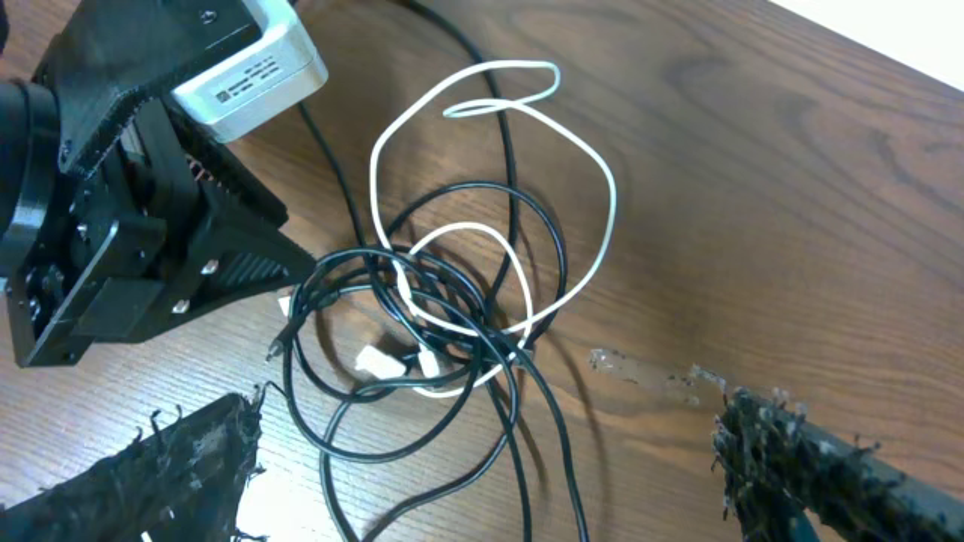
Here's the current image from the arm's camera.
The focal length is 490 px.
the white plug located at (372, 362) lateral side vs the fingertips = left
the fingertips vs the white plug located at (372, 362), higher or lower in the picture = lower
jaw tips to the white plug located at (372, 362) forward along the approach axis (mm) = 181
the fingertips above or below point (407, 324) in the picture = below
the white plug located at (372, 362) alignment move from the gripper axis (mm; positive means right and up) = (-66, -109)
